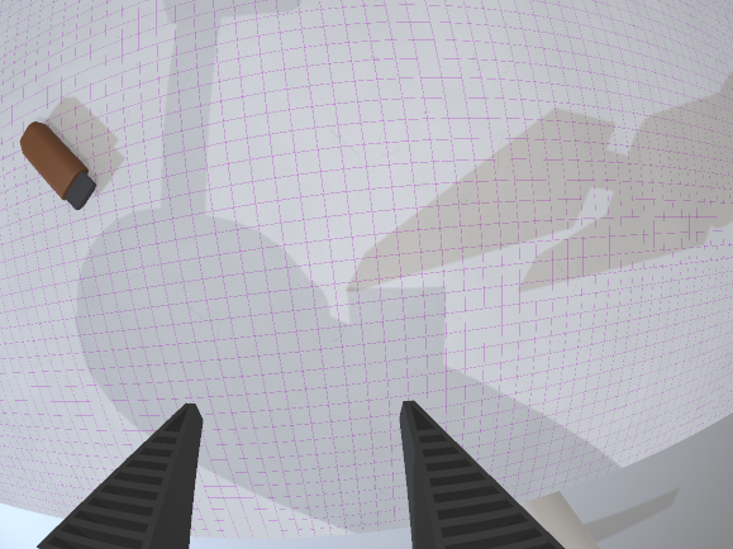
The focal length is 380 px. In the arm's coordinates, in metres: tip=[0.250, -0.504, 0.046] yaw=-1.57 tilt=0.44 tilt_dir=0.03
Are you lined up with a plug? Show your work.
Plug: at (57, 165)
Spot straight below the gripper: (304, 372)
Offset right in the picture ≈ -0.101 m
Offset up in the picture ≈ 0.094 m
Picture right, in the arm's axes = (cos(yaw), sin(yaw)) = (cos(-1.57), sin(-1.57)) = (0.001, -1.000)
Picture up, in the arm's axes = (-sin(yaw), cos(yaw)) = (1.000, 0.001)
Move = offset right * picture right + offset up * picture up = -0.101 * (0.001, -1.000) + 0.094 * (1.000, 0.001) = (0.094, 0.101) m
Target = tip + move = (0.250, -0.504) + (0.094, 0.101) = (0.344, -0.403) m
Length of the move = sqrt(0.094^2 + 0.101^2) = 0.138 m
Lined up (within 0.02 m)? 0.138 >= 0.02, so no
